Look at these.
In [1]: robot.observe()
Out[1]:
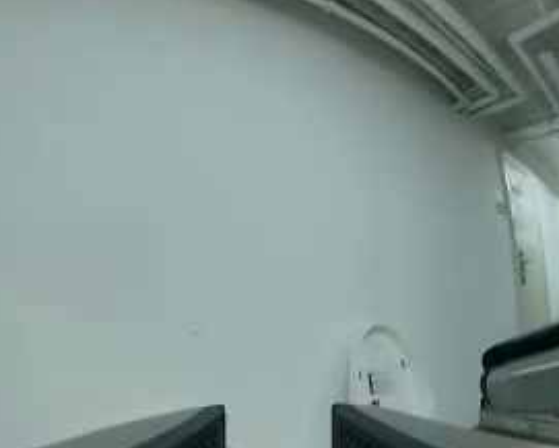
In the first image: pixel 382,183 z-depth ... 4.9 ft
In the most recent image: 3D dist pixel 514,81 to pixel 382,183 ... 4.8 ft
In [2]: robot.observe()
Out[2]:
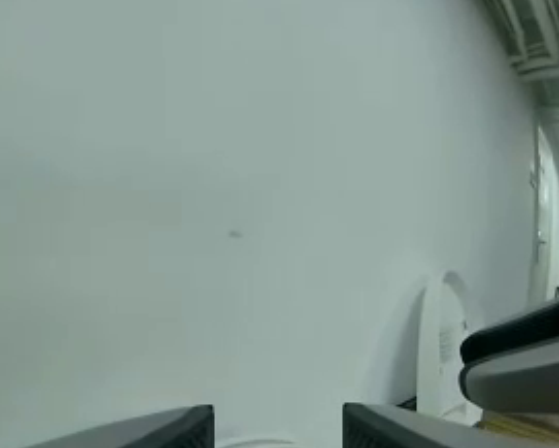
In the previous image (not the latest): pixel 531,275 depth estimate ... 8.1 ft
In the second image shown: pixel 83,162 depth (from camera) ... 1.3 ft
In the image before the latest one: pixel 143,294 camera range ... 2.8 ft
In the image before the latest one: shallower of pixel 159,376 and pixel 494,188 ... pixel 159,376
